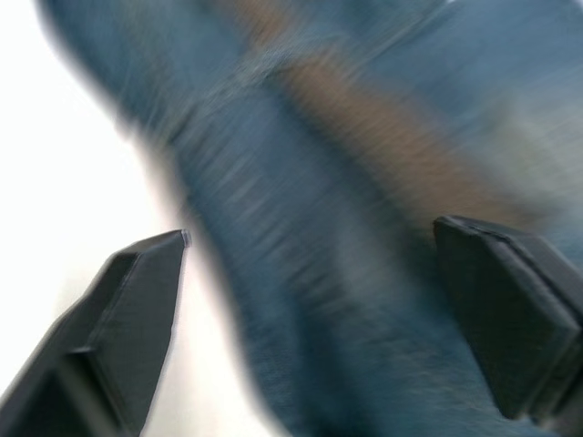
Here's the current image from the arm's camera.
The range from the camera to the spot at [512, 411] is 7 cm.
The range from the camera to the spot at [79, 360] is 6 cm.
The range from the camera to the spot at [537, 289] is 6 cm.
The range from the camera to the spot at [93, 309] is 7 cm.
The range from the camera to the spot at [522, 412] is 7 cm.
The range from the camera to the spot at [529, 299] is 6 cm.
